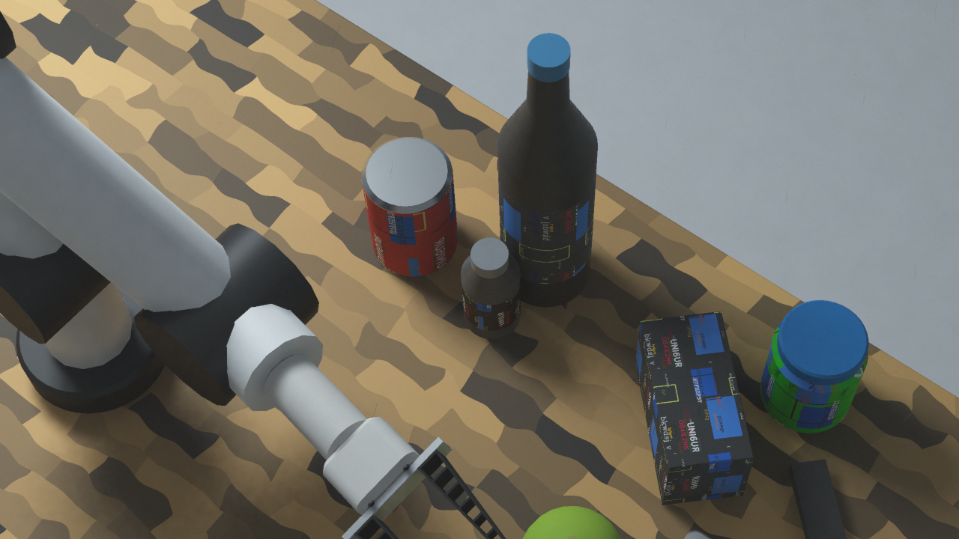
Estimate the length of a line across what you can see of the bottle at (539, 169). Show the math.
True size ≈ 7.3 cm
Opposite edges: (498, 169), (596, 169)
Size in the image = 596 − 498 = 98 px
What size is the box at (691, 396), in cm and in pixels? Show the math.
True size ≈ 14.4 cm
Opposite edges: (677, 317), (711, 498)
Size in the image = √((711 − 677)² + (498 − 317)²) = 184 px
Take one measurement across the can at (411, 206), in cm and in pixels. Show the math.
True size ≈ 7.2 cm
Opposite edges: (366, 210), (455, 203)
Size in the image = √((455 − 366)² + (210 − 203)²) = 89 px
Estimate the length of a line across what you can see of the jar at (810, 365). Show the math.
True size ≈ 7.0 cm
Opposite edges: (770, 349), (858, 384)
Size in the image = √((858 − 770)² + (384 − 349)²) = 95 px
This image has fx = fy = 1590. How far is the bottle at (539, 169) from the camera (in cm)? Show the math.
Distance = focal length × true size ÷ size in the image = 1590 × 7.3 ÷ 98 = 118.4 cm
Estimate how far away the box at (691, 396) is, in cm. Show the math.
Distance = focal length × true size ÷ size in the image = 1590 × 14.4 ÷ 184 = 124.4 cm
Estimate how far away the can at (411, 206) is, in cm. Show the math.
Distance = focal length × true size ÷ size in the image = 1590 × 7.2 ÷ 89 = 128.6 cm
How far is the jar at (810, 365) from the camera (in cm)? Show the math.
Distance = focal length × true size ÷ size in the image = 1590 × 7.0 ÷ 95 = 117.2 cm
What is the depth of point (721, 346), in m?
1.233
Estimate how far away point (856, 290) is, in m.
2.161
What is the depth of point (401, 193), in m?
1.270
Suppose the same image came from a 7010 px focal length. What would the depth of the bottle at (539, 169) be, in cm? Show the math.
Distance = focal length × true size ÷ size in the image = 7010 × 7.3 ÷ 98 = 522.2 cm
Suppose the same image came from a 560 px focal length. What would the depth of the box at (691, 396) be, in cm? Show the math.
Distance = focal length × true size ÷ size in the image = 560 × 14.4 ÷ 184 = 43.8 cm
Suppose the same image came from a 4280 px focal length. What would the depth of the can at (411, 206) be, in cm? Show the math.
Distance = focal length × true size ÷ size in the image = 4280 × 7.2 ÷ 89 = 346.2 cm
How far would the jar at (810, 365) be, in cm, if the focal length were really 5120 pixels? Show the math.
Distance = focal length × true size ÷ size in the image = 5120 × 7.0 ÷ 95 = 377.3 cm
